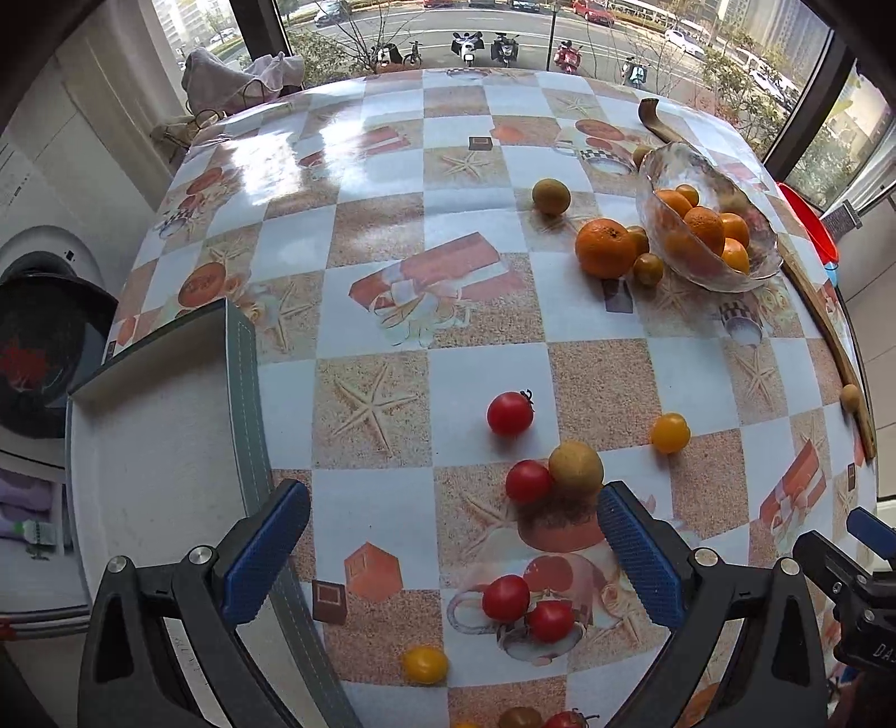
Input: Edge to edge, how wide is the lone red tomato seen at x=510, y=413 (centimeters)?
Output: 2.3 cm
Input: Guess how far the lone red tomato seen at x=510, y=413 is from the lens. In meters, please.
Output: 0.161 m
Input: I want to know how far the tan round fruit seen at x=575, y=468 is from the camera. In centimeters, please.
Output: 14.5 cm
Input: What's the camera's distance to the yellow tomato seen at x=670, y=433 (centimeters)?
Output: 15.5 cm
